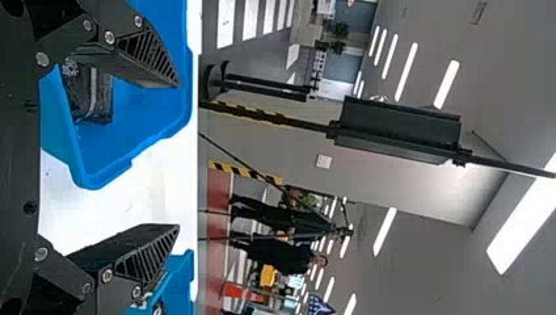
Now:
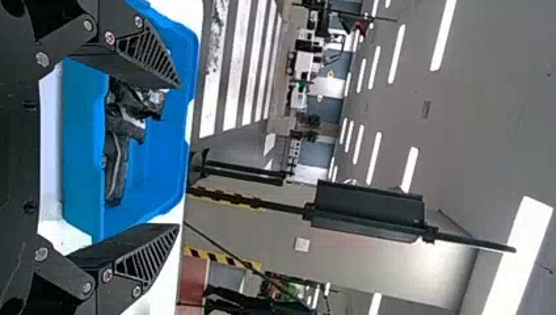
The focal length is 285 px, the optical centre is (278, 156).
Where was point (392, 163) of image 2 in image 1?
[426, 78]
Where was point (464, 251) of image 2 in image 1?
[493, 173]
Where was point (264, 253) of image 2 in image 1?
[284, 170]
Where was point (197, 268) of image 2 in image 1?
[222, 180]
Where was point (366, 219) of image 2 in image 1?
[394, 139]
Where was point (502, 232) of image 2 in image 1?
[541, 157]
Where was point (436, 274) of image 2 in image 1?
[457, 194]
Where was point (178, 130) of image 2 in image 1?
[177, 29]
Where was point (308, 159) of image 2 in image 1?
[334, 73]
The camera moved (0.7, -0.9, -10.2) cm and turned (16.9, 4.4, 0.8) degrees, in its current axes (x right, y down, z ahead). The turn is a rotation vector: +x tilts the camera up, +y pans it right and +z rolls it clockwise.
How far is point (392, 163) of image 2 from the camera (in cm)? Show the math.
In image 1: (426, 78)
Lens distortion: small
With the camera's turn undone = (426, 78) rotated by (-16.9, -4.4, -0.8) degrees = (394, 163)
Disparity in x = 394 - 392 = 2 px, too small to triangulate
Depth by eye ≈ 527.5 cm
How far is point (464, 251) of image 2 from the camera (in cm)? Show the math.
In image 1: (493, 173)
Lens distortion: small
With the camera's turn undone = (493, 173) rotated by (-16.9, -4.4, -0.8) degrees = (473, 255)
Disparity in x = 473 - 464 = 9 px, too small to triangulate
Depth by eye ≈ 252.0 cm
